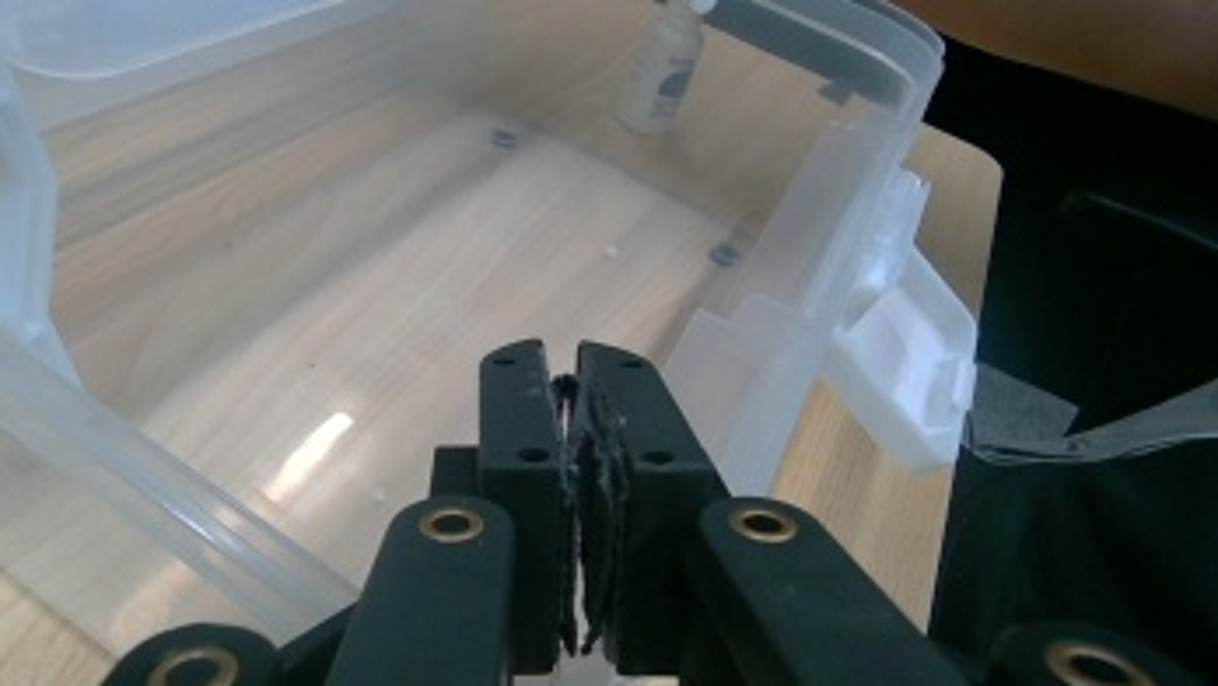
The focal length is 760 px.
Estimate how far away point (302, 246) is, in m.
0.281
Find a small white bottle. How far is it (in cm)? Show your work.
Position in the image: (670, 47)
Endpoints: (640, 53), (692, 72)
Apparent span = √((692 - 640)² + (72 - 53)²) = 55 px
True span ≈ 2.9 cm
Distance from the camera = focal length × true span / apparent span = 760 × 2.9 / 55 = 40.1 cm
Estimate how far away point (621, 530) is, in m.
0.085
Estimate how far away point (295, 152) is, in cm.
32.1
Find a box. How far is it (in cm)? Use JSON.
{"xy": [365, 197], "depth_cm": 31.0}
